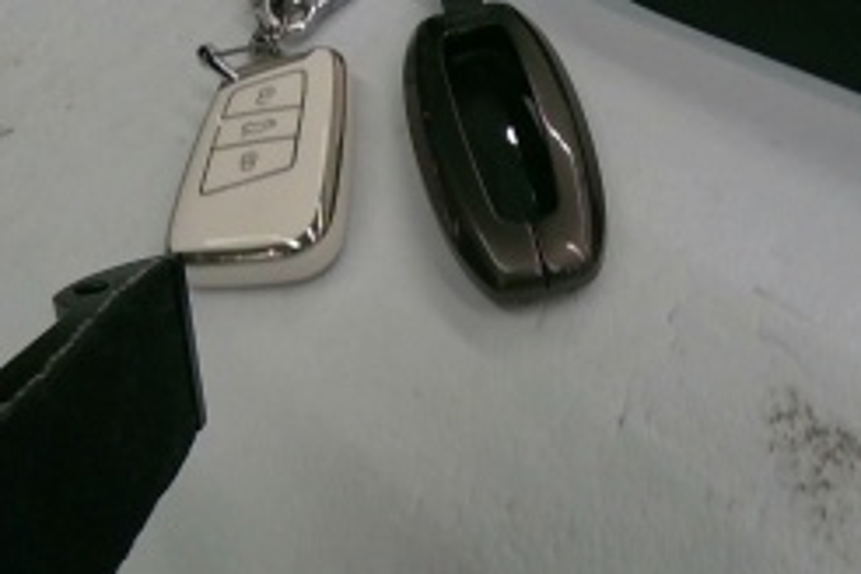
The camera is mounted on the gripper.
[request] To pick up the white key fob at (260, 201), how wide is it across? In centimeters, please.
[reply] 3.8 cm wide.
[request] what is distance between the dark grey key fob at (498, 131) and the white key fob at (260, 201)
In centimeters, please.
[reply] Close to 5.7 cm.
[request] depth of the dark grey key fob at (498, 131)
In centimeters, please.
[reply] Depth: 18.1 cm.
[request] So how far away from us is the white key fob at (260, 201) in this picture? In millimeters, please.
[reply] About 173 mm from the camera.
